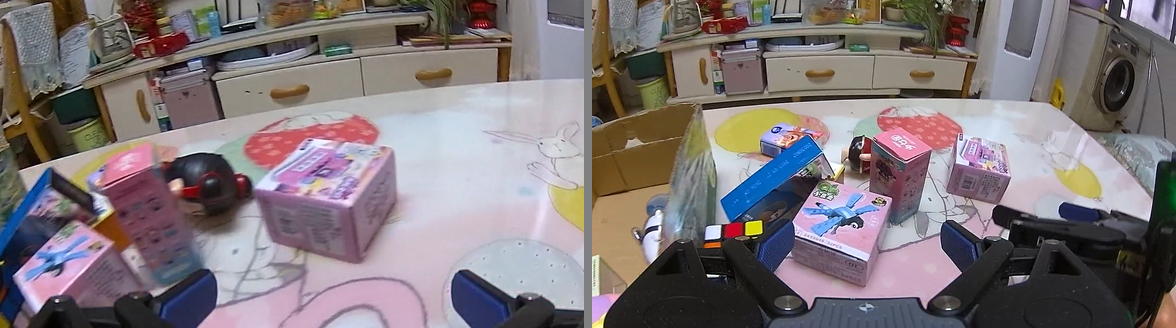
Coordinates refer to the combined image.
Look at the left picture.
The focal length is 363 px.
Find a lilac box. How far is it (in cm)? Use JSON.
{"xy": [327, 199], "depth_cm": 20.7}
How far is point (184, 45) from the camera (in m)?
1.24
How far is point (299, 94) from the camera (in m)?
1.30
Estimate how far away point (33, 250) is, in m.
0.21
